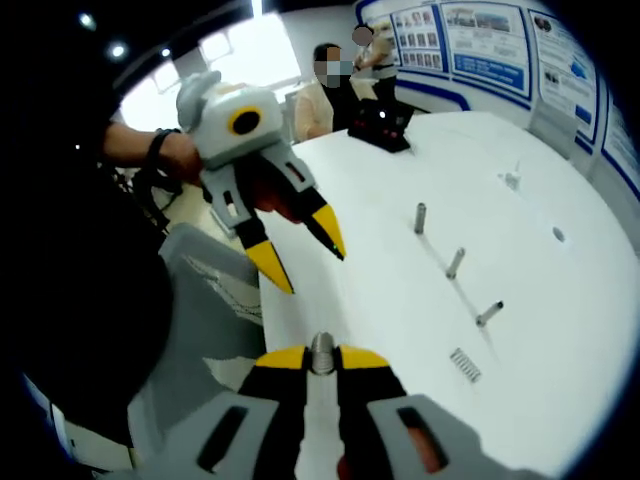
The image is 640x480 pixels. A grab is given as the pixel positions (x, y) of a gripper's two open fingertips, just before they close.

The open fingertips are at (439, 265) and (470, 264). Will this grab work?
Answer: Yes

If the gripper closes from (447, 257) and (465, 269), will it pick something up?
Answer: Yes

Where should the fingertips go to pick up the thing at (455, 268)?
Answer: [[443, 261], [466, 268]]

